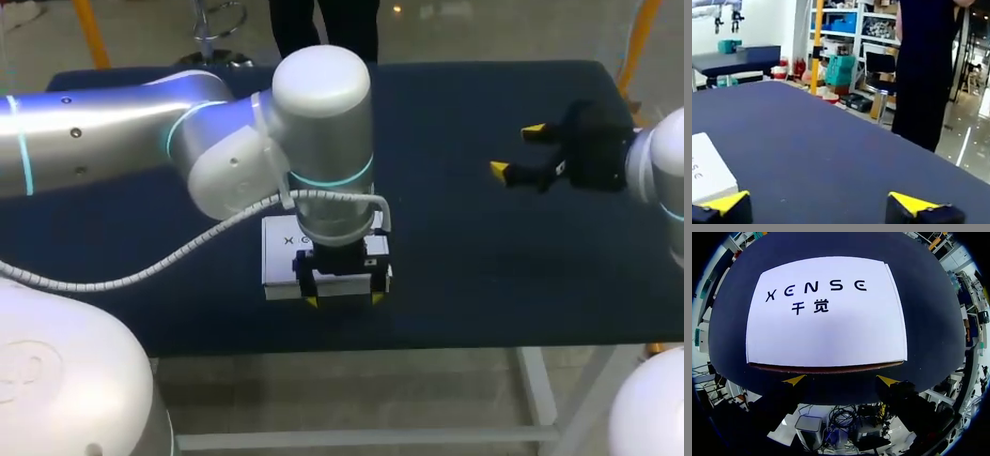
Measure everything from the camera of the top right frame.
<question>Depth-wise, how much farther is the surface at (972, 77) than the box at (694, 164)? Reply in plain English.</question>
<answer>The surface at (972, 77) is 452 cm farther back.</answer>
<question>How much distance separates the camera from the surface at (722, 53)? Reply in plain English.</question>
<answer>It's 195 cm away.</answer>
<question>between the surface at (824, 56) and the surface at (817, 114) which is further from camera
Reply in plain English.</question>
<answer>The surface at (824, 56) is farther.</answer>
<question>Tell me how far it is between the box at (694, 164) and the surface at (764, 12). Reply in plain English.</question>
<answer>It comes to 357 cm.</answer>
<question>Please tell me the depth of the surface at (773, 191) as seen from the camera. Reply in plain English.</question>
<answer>Roughly 32 cm from the viewpoint.</answer>
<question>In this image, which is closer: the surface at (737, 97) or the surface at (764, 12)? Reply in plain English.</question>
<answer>It looks like the surface at (737, 97) is nearer.</answer>
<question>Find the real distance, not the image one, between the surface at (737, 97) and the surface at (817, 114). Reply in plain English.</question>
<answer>34 cm or so.</answer>
